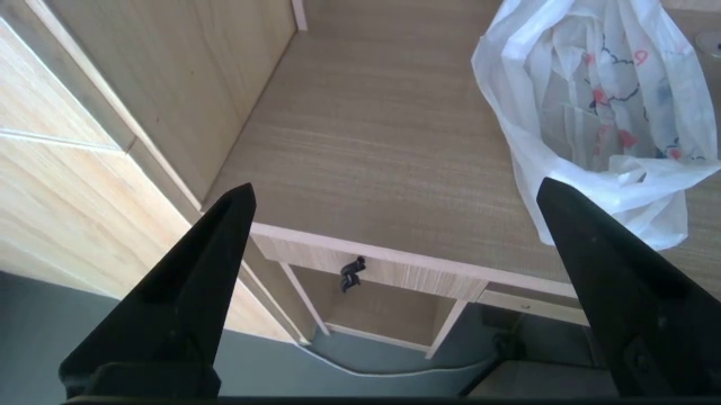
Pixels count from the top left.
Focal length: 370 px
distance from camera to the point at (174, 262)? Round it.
9 centimetres

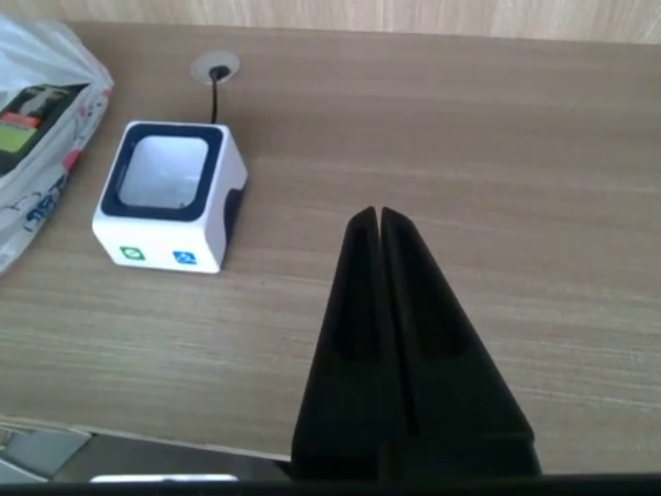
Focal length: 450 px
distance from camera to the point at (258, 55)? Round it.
55 centimetres

